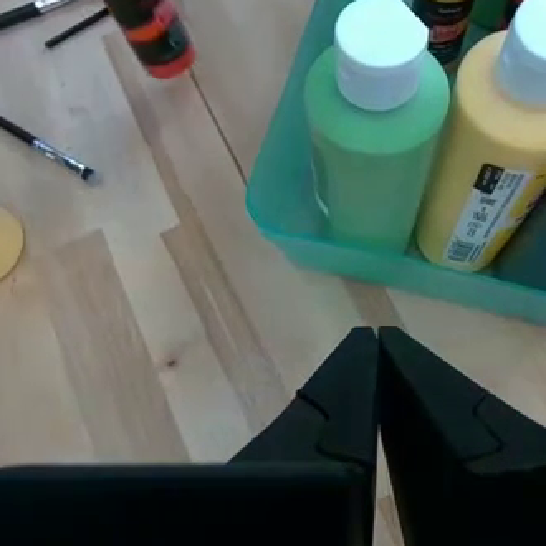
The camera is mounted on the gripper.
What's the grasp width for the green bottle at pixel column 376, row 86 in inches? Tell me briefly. I'd say 1.8in.
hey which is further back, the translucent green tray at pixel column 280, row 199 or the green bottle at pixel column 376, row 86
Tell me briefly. The farther one is the translucent green tray.
